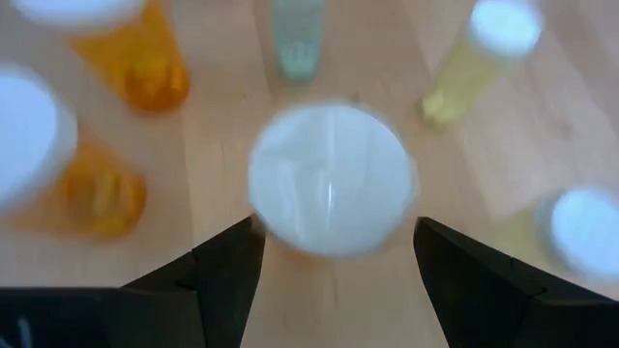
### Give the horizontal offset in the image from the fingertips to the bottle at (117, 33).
8.1 cm to the left

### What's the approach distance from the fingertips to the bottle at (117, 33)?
2.7 cm

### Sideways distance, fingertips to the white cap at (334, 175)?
0.4 cm to the left

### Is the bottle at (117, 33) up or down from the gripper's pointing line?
up

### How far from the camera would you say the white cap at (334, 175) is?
9.0 cm

